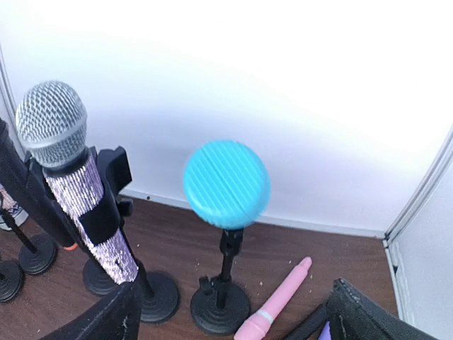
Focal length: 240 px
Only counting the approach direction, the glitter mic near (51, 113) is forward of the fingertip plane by 48 millimetres.
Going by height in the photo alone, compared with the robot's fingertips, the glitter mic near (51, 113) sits higher.
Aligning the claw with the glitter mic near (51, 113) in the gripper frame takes 103 millimetres to the left and 72 millimetres up.
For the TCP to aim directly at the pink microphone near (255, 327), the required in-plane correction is 42 millimetres to the right and 300 millimetres down.
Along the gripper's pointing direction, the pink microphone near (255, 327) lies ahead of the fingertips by 147 millimetres.
